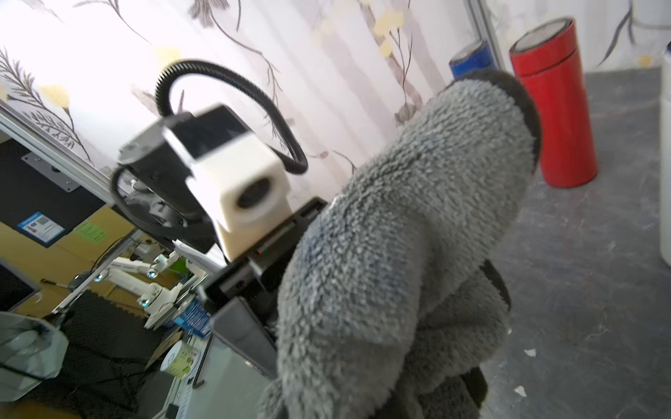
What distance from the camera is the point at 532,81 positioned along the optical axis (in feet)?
0.974

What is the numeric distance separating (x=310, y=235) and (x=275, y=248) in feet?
0.298

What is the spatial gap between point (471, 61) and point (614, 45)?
369mm

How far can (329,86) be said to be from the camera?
25.17 inches

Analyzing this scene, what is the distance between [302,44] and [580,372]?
0.724m

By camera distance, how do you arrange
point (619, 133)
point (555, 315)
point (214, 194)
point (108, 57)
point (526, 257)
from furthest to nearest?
point (108, 57), point (619, 133), point (526, 257), point (555, 315), point (214, 194)

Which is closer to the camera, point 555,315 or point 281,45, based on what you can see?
point 555,315

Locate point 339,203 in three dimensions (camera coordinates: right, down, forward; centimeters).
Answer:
(0.0, 0.0, 6.2)

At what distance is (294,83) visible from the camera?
2.032 ft

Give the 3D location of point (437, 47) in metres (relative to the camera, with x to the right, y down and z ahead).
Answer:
(0.270, -0.409, 0.662)

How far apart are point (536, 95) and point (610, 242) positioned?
193mm

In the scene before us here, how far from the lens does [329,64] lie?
2.037ft

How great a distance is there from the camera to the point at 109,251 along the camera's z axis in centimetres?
71.5

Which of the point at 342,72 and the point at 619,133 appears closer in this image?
the point at 619,133

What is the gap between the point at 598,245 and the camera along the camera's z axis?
0.973 feet

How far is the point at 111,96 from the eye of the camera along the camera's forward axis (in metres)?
0.544

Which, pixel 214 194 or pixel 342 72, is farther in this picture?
pixel 342 72

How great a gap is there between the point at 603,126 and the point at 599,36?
23.9 centimetres

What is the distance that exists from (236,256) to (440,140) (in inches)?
5.15

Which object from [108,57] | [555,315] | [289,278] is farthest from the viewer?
[108,57]

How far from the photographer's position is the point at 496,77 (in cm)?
6.6

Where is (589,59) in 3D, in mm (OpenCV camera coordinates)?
(554, -299, 523)

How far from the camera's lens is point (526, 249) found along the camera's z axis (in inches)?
13.64
